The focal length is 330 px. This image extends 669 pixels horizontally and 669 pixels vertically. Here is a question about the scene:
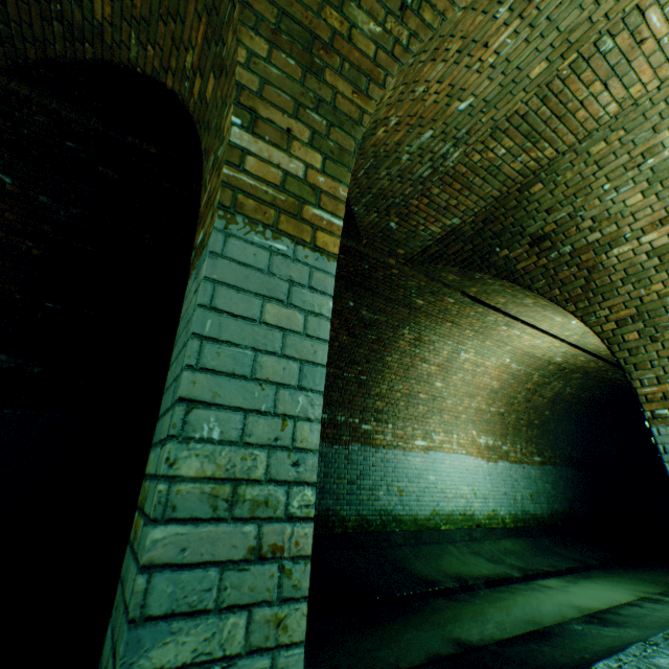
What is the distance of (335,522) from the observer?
6.22m

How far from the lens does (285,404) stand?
1.03 meters

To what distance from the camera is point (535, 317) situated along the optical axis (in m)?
6.76

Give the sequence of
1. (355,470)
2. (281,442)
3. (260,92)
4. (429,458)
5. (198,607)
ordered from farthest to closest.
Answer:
(429,458) > (355,470) > (260,92) > (281,442) > (198,607)

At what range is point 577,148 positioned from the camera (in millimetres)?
3488

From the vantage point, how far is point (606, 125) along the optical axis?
3264 mm

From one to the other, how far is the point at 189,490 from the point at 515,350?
359 inches

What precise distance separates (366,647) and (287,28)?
16.5 ft

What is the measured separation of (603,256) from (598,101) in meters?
1.76

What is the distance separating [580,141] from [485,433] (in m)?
7.72

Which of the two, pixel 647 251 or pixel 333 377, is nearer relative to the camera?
pixel 647 251

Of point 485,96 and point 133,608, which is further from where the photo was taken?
point 485,96

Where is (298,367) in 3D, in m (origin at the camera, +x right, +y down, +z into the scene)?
(-0.12, 0.11, 1.09)

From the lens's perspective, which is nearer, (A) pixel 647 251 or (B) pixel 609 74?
(B) pixel 609 74

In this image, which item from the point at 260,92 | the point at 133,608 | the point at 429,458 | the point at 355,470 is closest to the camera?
the point at 133,608

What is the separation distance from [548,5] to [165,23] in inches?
100

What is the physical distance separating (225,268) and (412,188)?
358 centimetres

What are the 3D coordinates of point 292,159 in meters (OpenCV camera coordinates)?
(-0.17, -0.70, 1.34)

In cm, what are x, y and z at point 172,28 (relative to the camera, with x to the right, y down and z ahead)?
(-93, -176, 193)

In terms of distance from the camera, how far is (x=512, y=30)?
240 centimetres

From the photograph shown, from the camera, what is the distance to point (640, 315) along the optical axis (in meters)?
3.98

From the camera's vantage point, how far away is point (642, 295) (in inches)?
155

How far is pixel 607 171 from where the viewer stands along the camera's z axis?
3574 millimetres
